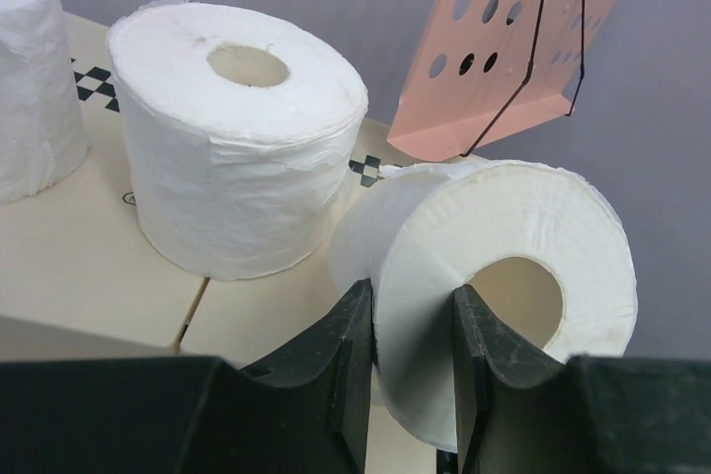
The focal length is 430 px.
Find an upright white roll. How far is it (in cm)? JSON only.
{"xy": [237, 138], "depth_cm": 17.2}
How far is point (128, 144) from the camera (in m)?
0.197
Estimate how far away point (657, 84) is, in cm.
61.5
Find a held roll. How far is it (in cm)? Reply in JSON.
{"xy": [514, 247], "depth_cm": 14.2}
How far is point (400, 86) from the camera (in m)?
0.760
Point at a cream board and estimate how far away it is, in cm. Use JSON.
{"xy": [89, 257], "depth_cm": 22.2}
